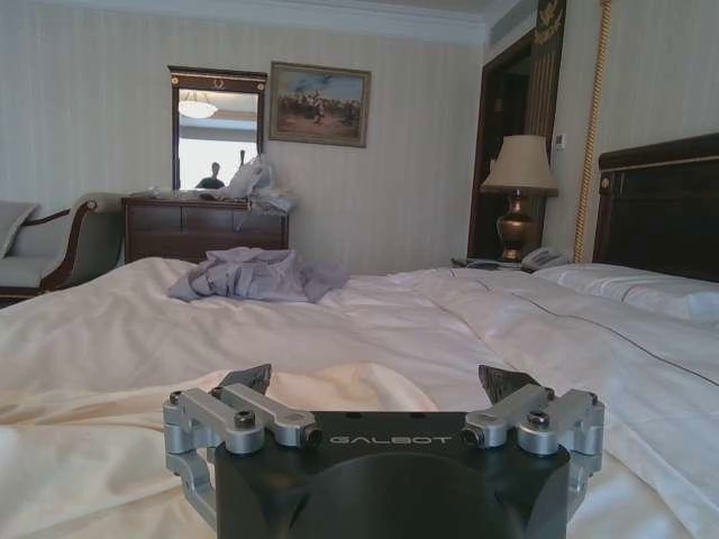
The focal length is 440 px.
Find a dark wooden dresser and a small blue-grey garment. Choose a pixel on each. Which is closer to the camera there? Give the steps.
Dark wooden dresser: at (181, 229), depth ≈ 311.2 cm
Small blue-grey garment: at (243, 272), depth ≈ 121.8 cm
Comparison: 121.8 < 311.2
Answer: small blue-grey garment
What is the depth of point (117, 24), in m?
3.30
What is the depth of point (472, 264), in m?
2.45
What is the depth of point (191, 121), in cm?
343.5
